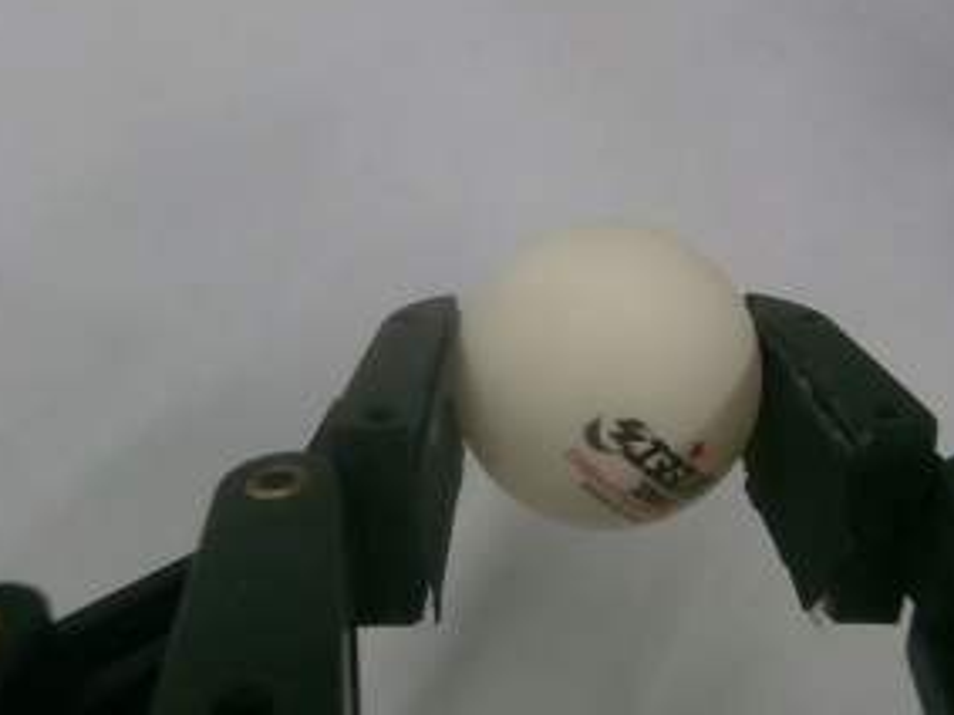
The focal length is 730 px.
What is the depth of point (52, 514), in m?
0.14
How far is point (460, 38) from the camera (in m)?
0.23
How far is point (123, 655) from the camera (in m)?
0.06
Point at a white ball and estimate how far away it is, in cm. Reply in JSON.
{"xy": [605, 362], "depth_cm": 6.8}
